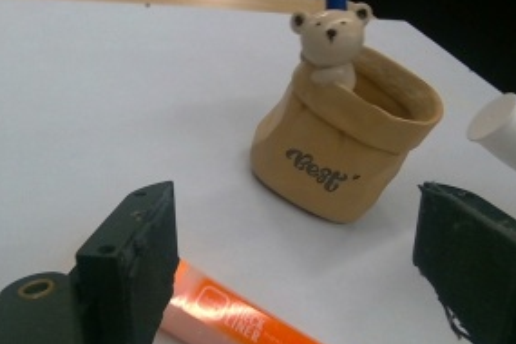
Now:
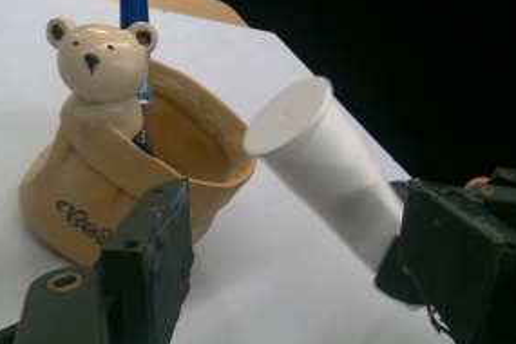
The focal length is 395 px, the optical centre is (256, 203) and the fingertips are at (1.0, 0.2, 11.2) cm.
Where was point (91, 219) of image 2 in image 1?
[315, 161]
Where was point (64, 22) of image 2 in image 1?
[303, 13]
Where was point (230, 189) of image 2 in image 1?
[426, 127]
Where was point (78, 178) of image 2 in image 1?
[307, 128]
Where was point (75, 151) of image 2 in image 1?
[306, 107]
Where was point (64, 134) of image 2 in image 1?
[297, 96]
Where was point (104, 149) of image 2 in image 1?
[331, 102]
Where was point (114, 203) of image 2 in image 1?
[338, 145]
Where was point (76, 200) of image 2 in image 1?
[304, 146]
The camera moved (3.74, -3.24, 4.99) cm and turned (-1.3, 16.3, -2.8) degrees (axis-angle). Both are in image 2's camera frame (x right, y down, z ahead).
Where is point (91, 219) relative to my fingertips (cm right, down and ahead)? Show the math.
In image 1: (315, 161)
Lens distortion: small
Corrected for the turn = (315, 161) rotated by (1.3, -16.3, 2.8) degrees = (204, 152)
Shift in x = 204 - 91 = 113 px
Pixels from centre = 204 - 256 = -52 px
Depth = (focal length * move right - pixels from centre * move ahead) / shift = (395 * 3.74 - (-52) * 4.99) / 113 = (1477.3 - (-259.48)) / 113 = 1736.78 / 113 = 15.4 cm
Right of the camera = (x - centre x) * depth / focal length = (91 - 256) * 15.4 / 395 = -6.4 cm
Down from the camera = (y - centre y) * depth / focal length = (219 - 203) * 15.4 / 395 = 0.6 cm
Offset = (right, down, depth) - fingertips = (-6.4, 0.6, 15.4) - (1.0, 0.2, 11.2) = (-7.4, 0.4, 4.2) cm
Between the fingers? no
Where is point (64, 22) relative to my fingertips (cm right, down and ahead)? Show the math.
In image 1: (303, 13)
Lens distortion: small
Corrected for the turn = (303, 13) rotated by (1.3, -16.3, 2.8) degrees = (199, 1)
Shift in x = 199 - 64 = 135 px
Pixels from centre = 199 - 256 = -57 px
Depth = (focal length * move right - pixels from centre * move ahead) / shift = (395 * 3.74 - (-57) * 4.99) / 135 = (1477.3 - (-284.43)) / 135 = 1761.73 / 135 = 13.0 cm
Right of the camera = (x - centre x) * depth / focal length = (64 - 256) * 13.0 / 395 = -6.3 cm
Down from the camera = (y - centre y) * depth / focal length = (22 - 203) * 13.0 / 395 = -6.0 cm
Offset = (right, down, depth) - fingertips = (-6.3, -6.0, 13.0) - (1.0, 0.2, 11.2) = (-7.3, -6.2, 1.8) cm
Between the fingers? no
